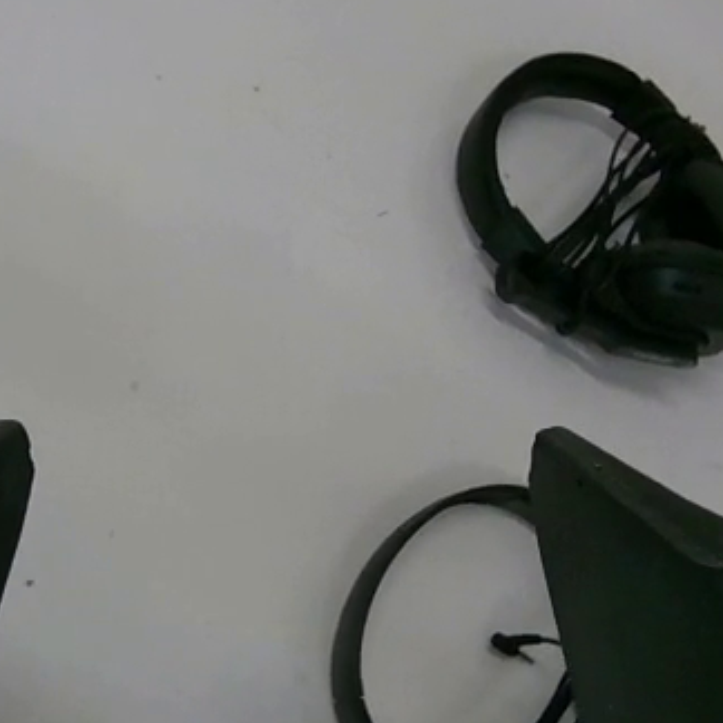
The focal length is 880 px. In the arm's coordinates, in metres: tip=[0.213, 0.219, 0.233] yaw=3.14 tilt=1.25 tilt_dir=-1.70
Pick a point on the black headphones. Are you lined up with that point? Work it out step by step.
Black headphones: at (663, 273)
Spot straight below the gripper: (104, 565)
Gap right in the picture ≈ 0.254 m
Gap up in the picture ≈ 0.144 m
Picture right, in the arm's axes = (cos(yaw), sin(yaw)) = (cos(3.14), sin(3.14)) = (-1.000, 0.002)
Picture up, in the arm's axes = (-sin(yaw), cos(yaw)) = (-0.002, -1.000)
Move = gap right × picture right + gap up × picture up = 0.254 × (-1.000, 0.002) + 0.144 × (-0.002, -1.000) = (-0.254, -0.143) m
Target = tip + move = (0.213, 0.219) + (-0.254, -0.143) = (-0.041, 0.076) m
Distance to move = √((-0.254)² + (-0.143)²) = 0.291 m
Lined up (within 0.02 m)? 0.291 ≥ 0.02, so no
